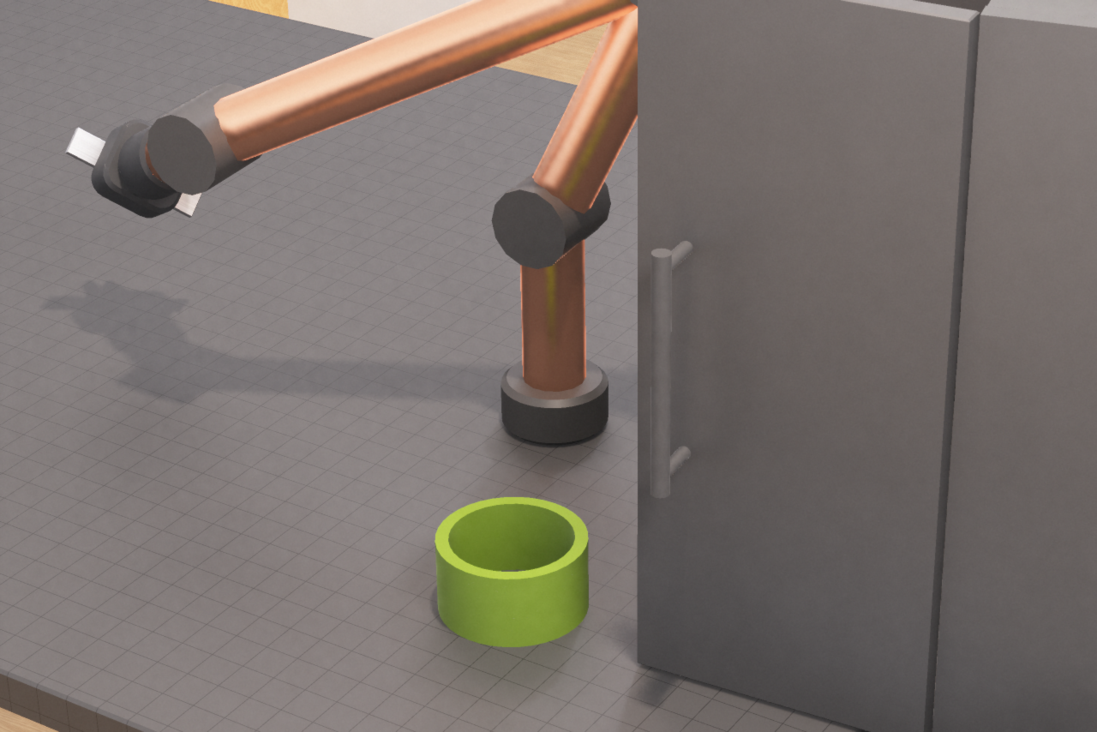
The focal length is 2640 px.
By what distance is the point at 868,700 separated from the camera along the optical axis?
4.828 feet

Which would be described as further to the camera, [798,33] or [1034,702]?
[1034,702]

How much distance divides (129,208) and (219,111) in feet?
0.598

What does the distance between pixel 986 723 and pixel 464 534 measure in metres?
0.343

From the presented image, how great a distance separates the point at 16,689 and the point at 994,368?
606 millimetres

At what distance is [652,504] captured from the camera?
1485mm

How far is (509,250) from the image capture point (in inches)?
67.54

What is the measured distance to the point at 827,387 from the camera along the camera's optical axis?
54.86 inches

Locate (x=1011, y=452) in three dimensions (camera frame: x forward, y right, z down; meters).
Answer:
(1.370, 0.240, 0.045)

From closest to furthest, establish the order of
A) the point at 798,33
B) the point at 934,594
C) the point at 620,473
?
the point at 798,33 → the point at 934,594 → the point at 620,473

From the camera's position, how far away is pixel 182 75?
7.715 feet

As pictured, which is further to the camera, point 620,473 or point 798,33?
point 620,473

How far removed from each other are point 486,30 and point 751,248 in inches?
12.43

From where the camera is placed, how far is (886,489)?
1403 millimetres

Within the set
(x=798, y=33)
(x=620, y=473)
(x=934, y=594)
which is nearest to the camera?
(x=798, y=33)

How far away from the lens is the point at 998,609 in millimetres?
1417

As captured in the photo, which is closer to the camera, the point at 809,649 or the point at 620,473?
the point at 809,649

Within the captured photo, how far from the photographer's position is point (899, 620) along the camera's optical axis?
1.437 metres

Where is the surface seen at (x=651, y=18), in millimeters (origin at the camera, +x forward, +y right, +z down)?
(1347, 53, -177)

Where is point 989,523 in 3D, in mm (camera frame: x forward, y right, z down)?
(1395, 233, 83)

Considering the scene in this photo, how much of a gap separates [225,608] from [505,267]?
48.7 cm

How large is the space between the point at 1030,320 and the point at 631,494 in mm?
440

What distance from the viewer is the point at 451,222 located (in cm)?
207.6
